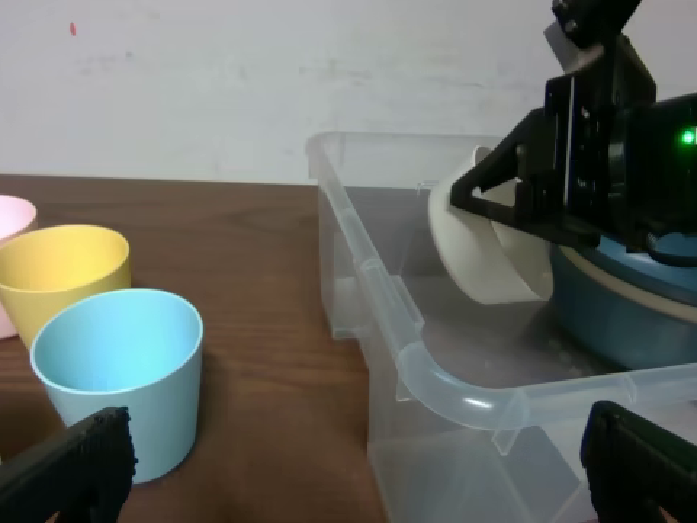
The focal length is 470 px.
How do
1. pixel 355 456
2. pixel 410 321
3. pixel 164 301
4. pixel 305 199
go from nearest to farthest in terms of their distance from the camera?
pixel 410 321
pixel 164 301
pixel 355 456
pixel 305 199

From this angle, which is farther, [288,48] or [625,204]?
[288,48]

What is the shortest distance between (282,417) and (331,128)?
0.379 m

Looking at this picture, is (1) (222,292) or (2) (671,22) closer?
(1) (222,292)

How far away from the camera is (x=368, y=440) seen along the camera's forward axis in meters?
0.285

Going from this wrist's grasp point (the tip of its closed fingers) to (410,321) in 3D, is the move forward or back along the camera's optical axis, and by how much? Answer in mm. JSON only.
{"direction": "forward", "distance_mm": 85}

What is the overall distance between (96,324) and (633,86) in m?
0.308

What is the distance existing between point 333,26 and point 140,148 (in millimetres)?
268

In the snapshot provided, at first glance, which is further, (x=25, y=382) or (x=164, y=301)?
(x=25, y=382)

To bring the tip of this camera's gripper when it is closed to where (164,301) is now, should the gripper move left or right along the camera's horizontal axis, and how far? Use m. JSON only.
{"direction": "left", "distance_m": 0.100}

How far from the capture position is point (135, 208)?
519 millimetres

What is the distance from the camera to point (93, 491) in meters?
0.073

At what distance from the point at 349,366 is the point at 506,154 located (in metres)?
0.182

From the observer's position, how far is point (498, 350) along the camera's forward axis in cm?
37.1

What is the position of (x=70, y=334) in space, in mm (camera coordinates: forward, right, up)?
(244, -145, -38)

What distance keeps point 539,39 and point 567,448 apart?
0.509 metres

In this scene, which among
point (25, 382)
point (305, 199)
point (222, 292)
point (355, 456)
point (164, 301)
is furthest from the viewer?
point (305, 199)

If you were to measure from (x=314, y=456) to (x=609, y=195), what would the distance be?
210mm

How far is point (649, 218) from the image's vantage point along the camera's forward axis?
0.201 m

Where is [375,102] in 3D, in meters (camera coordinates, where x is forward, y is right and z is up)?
(0.562, 0.032, 0.189)

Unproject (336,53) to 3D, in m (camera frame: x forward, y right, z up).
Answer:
(0.529, -0.014, 0.234)

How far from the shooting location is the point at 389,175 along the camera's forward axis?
1.281ft

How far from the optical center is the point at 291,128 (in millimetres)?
569

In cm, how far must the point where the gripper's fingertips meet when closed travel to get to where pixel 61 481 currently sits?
4.9

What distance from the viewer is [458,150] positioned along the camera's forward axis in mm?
397

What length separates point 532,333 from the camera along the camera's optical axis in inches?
15.57

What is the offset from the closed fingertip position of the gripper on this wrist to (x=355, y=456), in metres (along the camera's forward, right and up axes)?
(0.185, 0.005, -0.082)
